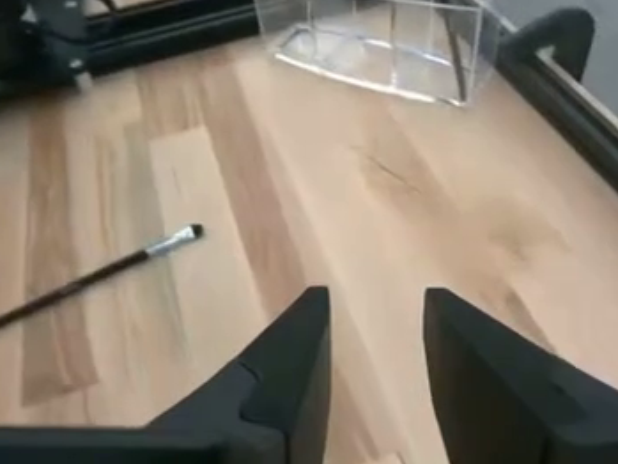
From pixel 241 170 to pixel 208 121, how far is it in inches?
2.55

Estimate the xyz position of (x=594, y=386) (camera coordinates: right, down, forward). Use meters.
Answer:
(0.034, 0.018, 0.067)

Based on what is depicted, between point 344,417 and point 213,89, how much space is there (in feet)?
0.935

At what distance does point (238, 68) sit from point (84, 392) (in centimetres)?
28.3

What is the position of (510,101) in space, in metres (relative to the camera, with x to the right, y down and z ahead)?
(0.146, -0.094, 0.409)

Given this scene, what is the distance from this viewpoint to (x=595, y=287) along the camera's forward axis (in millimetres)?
304

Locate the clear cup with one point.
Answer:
[379, 11]

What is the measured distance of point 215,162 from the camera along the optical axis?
1.311ft

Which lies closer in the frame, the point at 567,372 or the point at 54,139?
the point at 567,372

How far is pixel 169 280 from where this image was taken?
33.7 cm

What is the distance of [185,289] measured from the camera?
1.087 ft

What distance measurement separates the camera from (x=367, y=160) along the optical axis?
386 mm

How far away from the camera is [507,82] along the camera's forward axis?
0.424 metres

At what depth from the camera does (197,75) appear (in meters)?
0.469

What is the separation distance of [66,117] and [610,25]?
2.029 metres

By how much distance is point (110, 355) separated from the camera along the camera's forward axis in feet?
1.014

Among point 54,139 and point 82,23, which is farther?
point 82,23
